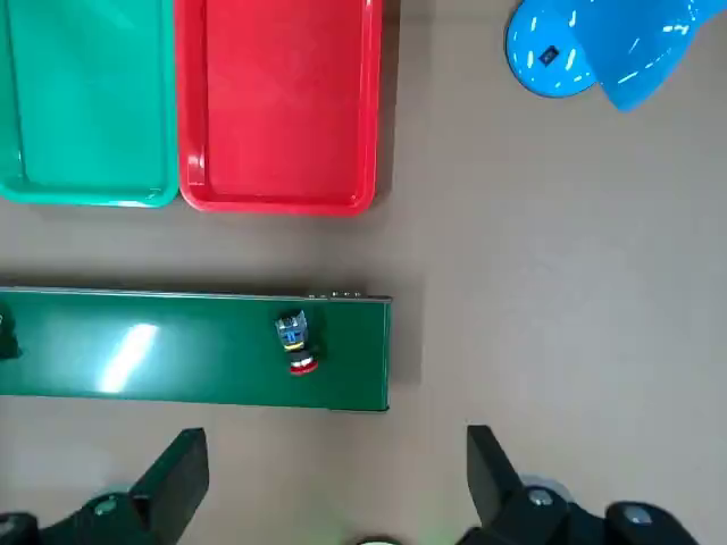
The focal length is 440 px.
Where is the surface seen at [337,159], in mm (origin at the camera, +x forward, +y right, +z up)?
(604, -37, 158)

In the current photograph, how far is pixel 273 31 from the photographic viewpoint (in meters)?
0.578

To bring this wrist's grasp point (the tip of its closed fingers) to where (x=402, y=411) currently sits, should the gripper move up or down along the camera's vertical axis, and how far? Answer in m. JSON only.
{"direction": "down", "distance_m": 0.154}

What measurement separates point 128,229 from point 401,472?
0.551 m

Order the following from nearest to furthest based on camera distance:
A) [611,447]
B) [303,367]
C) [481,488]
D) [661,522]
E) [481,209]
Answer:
[661,522] < [481,488] < [303,367] < [481,209] < [611,447]

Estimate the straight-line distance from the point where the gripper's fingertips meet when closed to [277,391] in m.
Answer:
0.462

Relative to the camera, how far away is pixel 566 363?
25.46 inches

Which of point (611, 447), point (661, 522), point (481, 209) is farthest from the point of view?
point (611, 447)

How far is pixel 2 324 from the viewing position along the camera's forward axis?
0.590 m

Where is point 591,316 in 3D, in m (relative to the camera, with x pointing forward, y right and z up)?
(0.633, 0.327, -0.060)

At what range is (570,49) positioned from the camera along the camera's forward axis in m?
0.554

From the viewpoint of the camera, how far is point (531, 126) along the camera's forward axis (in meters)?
0.590

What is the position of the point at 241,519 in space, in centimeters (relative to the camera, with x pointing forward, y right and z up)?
(71.2, -20.2, -40.0)

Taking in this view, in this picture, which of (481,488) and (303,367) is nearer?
(481,488)

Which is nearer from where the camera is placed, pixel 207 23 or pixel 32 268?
pixel 207 23

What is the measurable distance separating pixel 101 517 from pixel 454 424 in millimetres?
634

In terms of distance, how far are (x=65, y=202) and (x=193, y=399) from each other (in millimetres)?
322

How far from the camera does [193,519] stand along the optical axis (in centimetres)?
71.5

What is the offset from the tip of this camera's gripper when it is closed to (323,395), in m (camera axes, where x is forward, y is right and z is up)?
(0.436, -0.048, -0.109)

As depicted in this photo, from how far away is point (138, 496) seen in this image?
0.105 m

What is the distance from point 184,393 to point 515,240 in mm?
504

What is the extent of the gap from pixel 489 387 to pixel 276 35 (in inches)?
22.77

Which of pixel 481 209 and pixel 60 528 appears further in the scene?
pixel 481 209

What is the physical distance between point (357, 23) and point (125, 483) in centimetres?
78.0

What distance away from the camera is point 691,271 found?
61.6cm

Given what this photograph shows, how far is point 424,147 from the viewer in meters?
0.600

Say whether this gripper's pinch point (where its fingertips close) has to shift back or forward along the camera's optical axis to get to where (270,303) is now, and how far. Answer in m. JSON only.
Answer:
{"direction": "forward", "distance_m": 0.420}
